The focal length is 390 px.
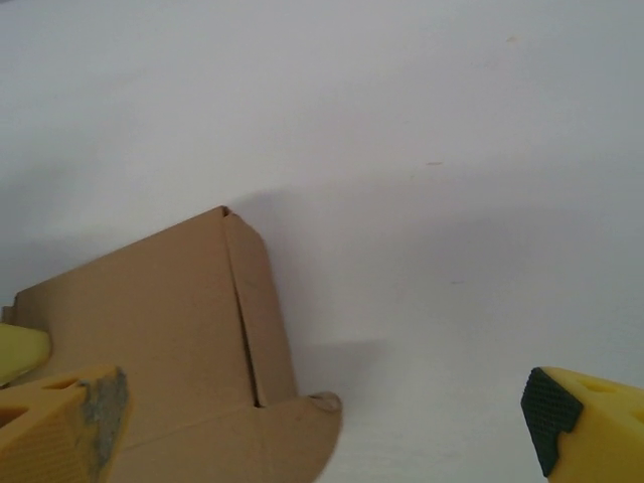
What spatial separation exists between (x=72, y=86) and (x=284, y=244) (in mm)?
288

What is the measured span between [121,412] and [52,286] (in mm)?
164

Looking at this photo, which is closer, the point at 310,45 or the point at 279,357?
the point at 279,357

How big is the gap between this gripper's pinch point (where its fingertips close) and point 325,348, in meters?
0.12

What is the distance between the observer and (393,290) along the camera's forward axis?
20.9cm

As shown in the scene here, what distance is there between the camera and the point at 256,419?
15.5cm

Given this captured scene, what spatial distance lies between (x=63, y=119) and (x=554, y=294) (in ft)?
1.33

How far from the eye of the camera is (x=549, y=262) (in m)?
0.19

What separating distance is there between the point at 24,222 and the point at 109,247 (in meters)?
0.10

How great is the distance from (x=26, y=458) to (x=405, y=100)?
0.25m

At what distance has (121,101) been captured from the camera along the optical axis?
13.21 inches

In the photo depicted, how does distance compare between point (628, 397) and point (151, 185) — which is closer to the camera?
point (628, 397)

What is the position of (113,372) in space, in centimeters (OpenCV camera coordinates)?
(-4.8, 3.0, 8.9)

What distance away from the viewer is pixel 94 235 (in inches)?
11.28

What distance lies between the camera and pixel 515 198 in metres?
0.21

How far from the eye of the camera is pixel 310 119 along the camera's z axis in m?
0.27

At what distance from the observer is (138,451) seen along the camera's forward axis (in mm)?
167

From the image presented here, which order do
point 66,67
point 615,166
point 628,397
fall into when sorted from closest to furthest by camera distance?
1. point 628,397
2. point 615,166
3. point 66,67

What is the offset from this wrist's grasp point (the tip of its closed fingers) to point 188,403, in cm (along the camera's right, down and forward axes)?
(-5.9, 3.3, 7.3)

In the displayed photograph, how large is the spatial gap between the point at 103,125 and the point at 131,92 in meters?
0.04

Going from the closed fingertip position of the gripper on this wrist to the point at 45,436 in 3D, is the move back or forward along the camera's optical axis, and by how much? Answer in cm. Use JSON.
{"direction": "back", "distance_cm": 2.5}

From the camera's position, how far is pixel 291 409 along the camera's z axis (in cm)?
15.3

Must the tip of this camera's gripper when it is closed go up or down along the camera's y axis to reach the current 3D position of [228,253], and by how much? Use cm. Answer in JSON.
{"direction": "up", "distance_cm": 3.0}

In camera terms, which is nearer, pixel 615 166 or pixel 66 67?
pixel 615 166

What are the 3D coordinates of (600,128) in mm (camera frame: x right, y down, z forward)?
(148, -60, 209)

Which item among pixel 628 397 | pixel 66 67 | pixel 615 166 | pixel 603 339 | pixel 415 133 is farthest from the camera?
pixel 66 67

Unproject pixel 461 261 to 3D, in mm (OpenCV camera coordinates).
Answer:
(71, 10, 204)
